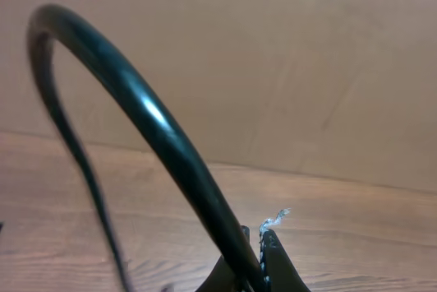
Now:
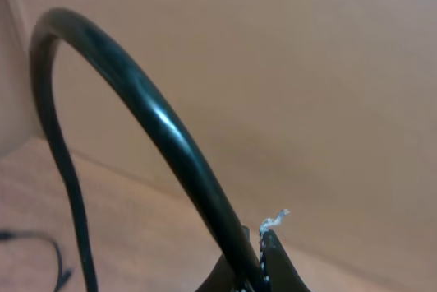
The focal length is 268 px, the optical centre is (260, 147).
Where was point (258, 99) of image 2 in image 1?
[122, 20]
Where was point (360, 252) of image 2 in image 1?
[259, 143]
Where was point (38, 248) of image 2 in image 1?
out of view
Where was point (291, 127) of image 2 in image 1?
[160, 41]
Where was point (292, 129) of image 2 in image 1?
[162, 43]
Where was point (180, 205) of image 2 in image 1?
[97, 145]
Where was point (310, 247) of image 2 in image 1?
[222, 151]
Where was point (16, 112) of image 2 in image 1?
out of view
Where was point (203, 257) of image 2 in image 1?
[128, 180]
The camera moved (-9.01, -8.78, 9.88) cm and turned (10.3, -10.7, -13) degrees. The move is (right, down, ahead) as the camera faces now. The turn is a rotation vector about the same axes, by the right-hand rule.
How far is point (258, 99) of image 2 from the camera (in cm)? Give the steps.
Match in image 1: (122, 20)
Lens distortion: small
Corrected for the turn = (122, 20) rotated by (-10.3, 10.7, 13) degrees = (209, 62)
Parallax in x = 209 - 258 = -49 px
Pixels from centre = 209 - 260 = -51 px
Depth = (focal length * move right - pixels from centre * move ahead) / parallax = (268 * (-9.01) - (-51) * 9.88) / (-49) = (-2414.68 - (-503.88)) / (-49) = -1910.8 / (-49) = 39.0 cm
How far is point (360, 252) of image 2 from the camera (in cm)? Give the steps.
Match in image 1: (259, 143)
Lens distortion: small
Corrected for the turn = (259, 143) rotated by (-10.3, 10.7, 13) degrees = (305, 197)
Parallax in x = 305 - 360 = -55 px
Pixels from centre = 305 - 260 = 45 px
Depth = (focal length * move right - pixels from centre * move ahead) / parallax = (268 * (-9.01) - 45 * 9.88) / (-55) = (-2414.68 - 444.6) / (-55) = -2859.28 / (-55) = 52.0 cm
